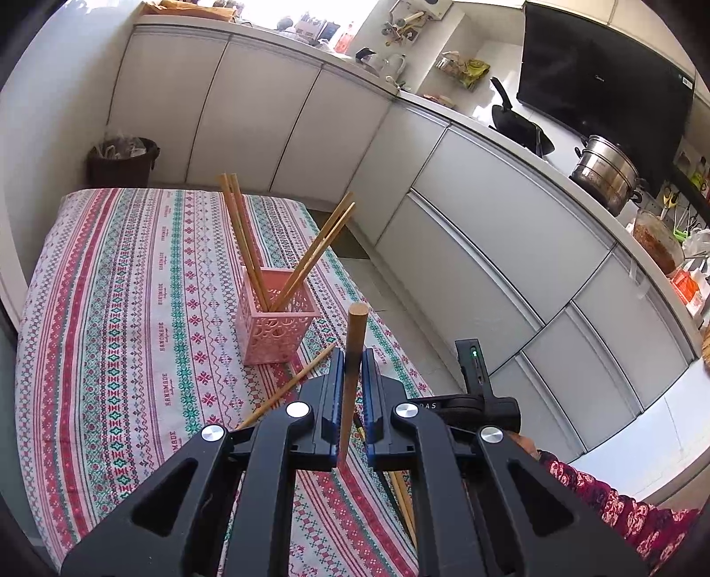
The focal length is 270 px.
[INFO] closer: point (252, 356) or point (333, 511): point (333, 511)
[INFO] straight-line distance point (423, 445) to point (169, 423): 10.7 inches
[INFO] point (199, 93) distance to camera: 26.4 inches
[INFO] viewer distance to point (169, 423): 8.2 inches
